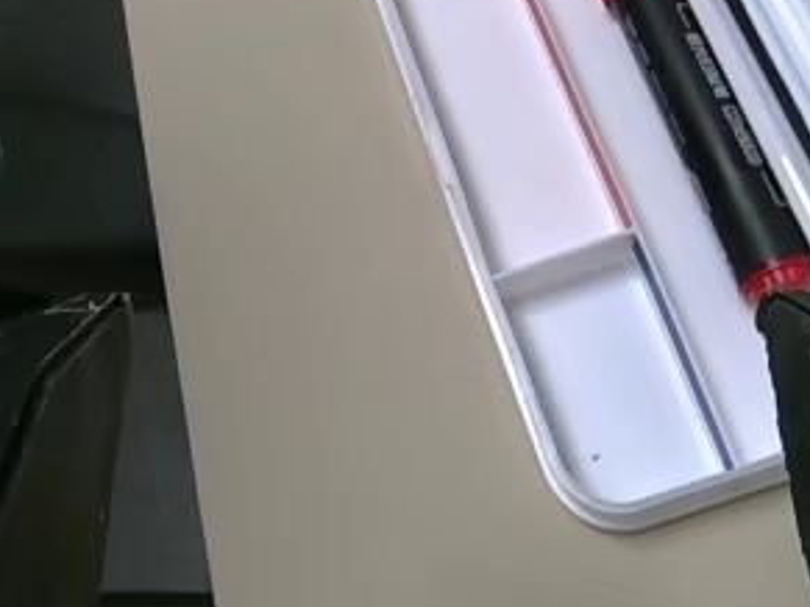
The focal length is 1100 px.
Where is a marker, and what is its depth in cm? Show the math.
Pixel: (772, 257)
Edge pixels: (663, 108), (725, 77)
Apparent size = √((725 - 663)² + (108 - 77)²) = 69 px
Real size ≈ 1.7 cm
Depth = focal length · real size / apparent size = 1100 · 1.7 / 69 = 27.1 cm
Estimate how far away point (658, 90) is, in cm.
27.7
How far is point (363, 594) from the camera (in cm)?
25.2
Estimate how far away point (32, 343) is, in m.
0.103
